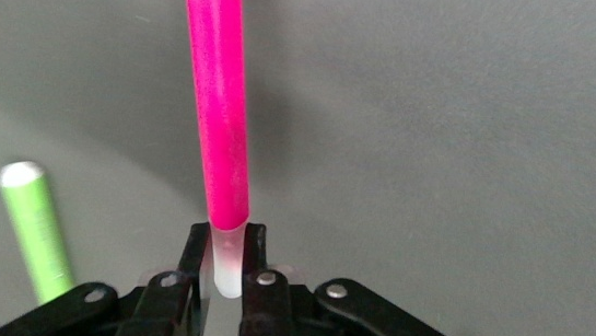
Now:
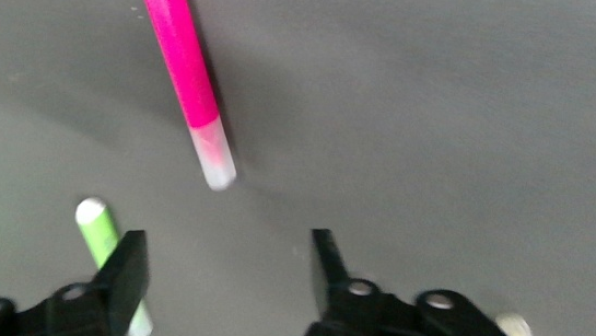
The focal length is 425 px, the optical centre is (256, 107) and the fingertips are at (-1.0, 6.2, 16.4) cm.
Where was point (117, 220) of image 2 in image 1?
[54, 191]
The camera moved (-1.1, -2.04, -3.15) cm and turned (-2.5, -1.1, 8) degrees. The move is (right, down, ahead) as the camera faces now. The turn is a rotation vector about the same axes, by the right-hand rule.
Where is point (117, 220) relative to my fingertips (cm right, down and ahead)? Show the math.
Match in image 1: (54, 191)
Lens distortion: small
With the camera's turn undone = (54, 191) rotated by (2.5, 1.1, -8) degrees = (78, 197)
Parallax in x = 78 − 117 = -39 px
Pixels from centre = 78 − 256 = -178 px
Depth = (focal length × move right − pixels from centre × move ahead) / parallax = (425 × (-1.1) − (-178) × (-3.15)) / (-39) = (-467.5 − 560.7) / (-39) = -1028.2 / (-39) = 26.4 cm
Right of the camera = (x − centre x) × depth / focal length = (117 − 256) × 26.4 / 425 = -8.6 cm
Down from the camera = (y − centre y) × depth / focal length = (220 − 107) × 26.4 / 425 = 7.0 cm
Offset = (right, down, depth) − fingertips = (-8.6, 7.0, 26.4) − (-1.0, 6.2, 16.4) = (-7.6, 0.8, 10.0) cm
Would closing now pinch that exact spot? no
